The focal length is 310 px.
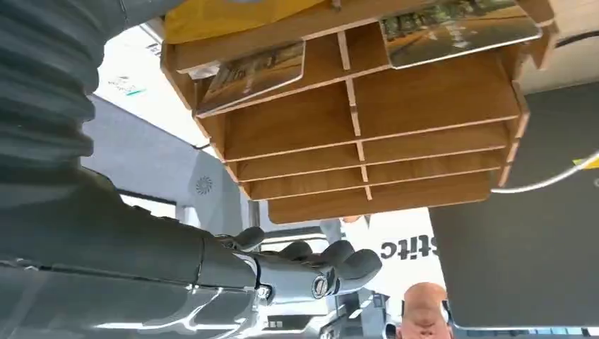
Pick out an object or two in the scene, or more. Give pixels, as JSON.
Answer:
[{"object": "white shirt", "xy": [405, 244]}, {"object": "dark laptop", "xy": [523, 234]}, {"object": "card", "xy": [251, 70]}, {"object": "wooden divided box", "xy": [368, 135]}]

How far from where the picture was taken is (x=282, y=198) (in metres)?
0.289

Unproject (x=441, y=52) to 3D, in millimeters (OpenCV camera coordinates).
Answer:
(59, -50, 126)

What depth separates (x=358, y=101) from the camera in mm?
224

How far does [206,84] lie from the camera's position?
0.675 feet

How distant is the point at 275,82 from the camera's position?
141mm

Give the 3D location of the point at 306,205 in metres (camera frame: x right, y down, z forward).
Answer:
(0.006, 0.031, 0.283)

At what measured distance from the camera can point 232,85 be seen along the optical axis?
6.27 inches

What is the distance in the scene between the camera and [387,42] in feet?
0.462

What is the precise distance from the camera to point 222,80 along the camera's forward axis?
171mm

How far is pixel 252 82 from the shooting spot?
152 mm
